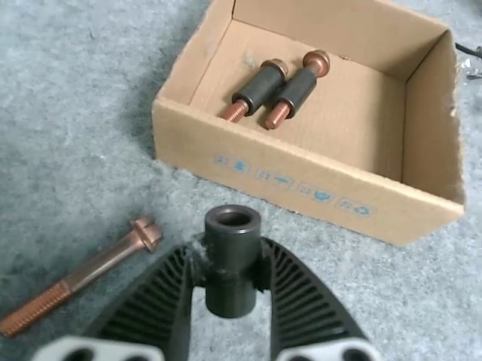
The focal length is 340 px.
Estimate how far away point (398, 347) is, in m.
0.171
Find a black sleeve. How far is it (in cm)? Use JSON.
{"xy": [231, 259], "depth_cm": 10.7}
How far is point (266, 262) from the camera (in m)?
0.113
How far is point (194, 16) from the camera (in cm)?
26.2
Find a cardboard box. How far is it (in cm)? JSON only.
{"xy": [301, 188], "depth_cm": 17.4}
